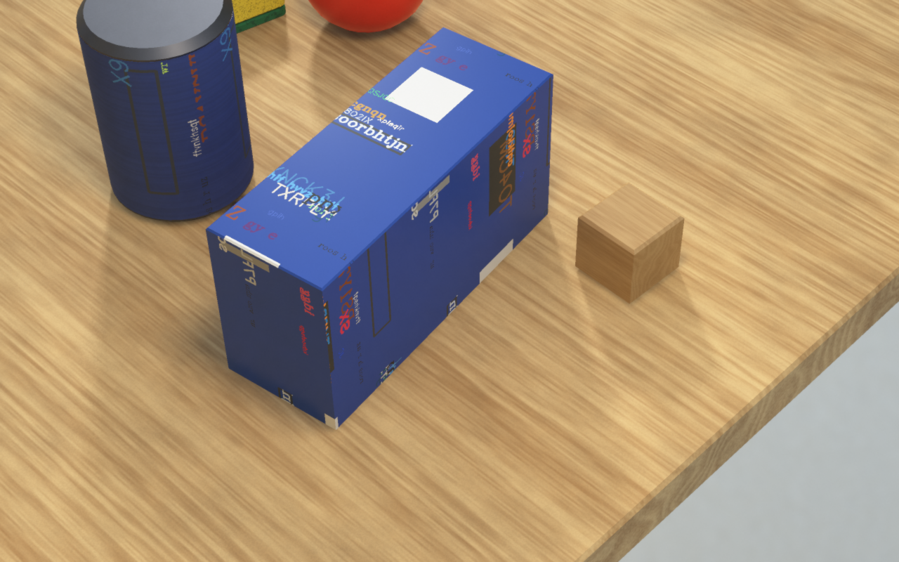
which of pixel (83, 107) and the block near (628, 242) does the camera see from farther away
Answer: pixel (83, 107)
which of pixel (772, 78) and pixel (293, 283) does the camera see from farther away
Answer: pixel (772, 78)
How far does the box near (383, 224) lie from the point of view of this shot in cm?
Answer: 70.1
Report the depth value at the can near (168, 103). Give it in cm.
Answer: 77.7
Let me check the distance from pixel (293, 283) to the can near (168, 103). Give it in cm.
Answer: 14.2
